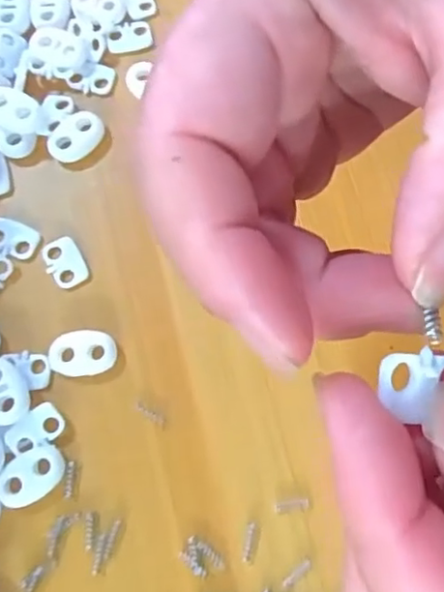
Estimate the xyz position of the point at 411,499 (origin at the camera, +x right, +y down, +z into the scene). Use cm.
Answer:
(2.9, 3.1, 9.6)

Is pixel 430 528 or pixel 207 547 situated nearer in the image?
pixel 430 528

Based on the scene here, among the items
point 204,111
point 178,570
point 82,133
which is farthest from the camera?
point 82,133

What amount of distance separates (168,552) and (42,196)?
0.439 ft

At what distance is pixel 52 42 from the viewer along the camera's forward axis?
0.802 feet

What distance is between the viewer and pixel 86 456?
0.224m

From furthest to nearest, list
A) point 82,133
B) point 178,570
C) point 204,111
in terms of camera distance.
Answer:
point 82,133
point 178,570
point 204,111

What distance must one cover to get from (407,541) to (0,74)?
0.228m

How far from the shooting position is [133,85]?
0.798 feet

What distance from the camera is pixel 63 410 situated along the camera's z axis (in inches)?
8.91

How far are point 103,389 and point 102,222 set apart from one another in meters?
0.061

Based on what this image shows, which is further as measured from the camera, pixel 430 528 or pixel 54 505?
pixel 54 505

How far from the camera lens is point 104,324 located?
0.231 metres

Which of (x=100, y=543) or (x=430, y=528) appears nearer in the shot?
(x=430, y=528)

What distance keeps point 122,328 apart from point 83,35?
0.386 ft

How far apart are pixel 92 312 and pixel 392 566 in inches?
6.28

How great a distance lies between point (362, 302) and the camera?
0.112 meters

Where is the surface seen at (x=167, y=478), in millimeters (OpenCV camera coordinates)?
(-17, 60, 221)

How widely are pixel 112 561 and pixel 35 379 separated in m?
0.065

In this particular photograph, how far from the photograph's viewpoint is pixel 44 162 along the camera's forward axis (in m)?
0.244

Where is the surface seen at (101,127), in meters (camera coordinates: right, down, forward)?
(-0.046, -0.066, 0.242)

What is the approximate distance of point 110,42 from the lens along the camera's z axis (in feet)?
0.815

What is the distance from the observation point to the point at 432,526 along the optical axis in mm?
96
